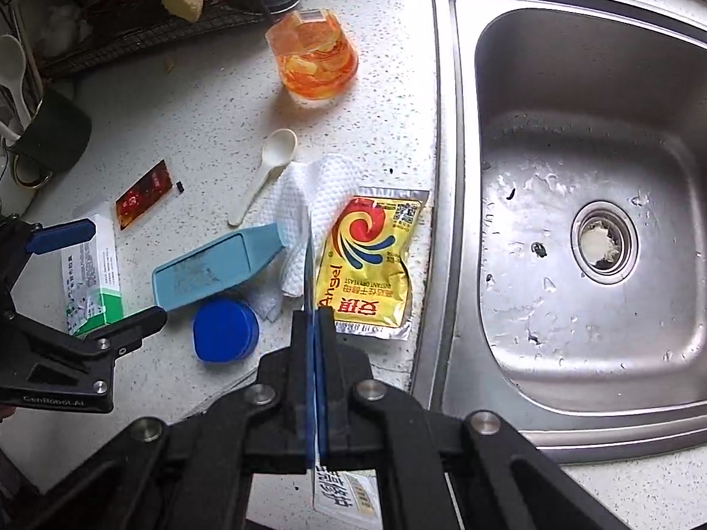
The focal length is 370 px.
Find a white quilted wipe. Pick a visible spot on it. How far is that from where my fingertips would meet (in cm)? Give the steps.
Where the fingertips would meet: at (313, 323), depth ≈ 12.9 cm
White quilted wipe: at (308, 196), depth ≈ 23.0 cm
Ahead = object depth - fingertip depth = 23.0 - 12.9 = 10.1 cm
Right of the fingertips ≈ -0.2 cm
Down from the fingertips ≈ -5.3 cm
Total distance = sqrt(ahead^2 + right^2 + down^2) = sqrt(10.1^2 + (-0.2)^2 + (-5.3)^2) = 11.4 cm
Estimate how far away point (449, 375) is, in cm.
18.8
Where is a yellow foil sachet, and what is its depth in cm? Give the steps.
Position in the image: (362, 280)
Edge pixels: (323, 252), (404, 265)
Span in the image = sqrt((404 - 323)^2 + (265 - 252)^2) = 82 px
True span ≈ 5.1 cm
Distance from the camera = focal length * true span / span in the image = 370 * 5.1 / 82 = 23.0 cm
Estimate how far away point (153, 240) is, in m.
0.279
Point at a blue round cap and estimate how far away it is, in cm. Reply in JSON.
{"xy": [225, 325], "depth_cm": 22.0}
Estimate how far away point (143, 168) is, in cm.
30.9
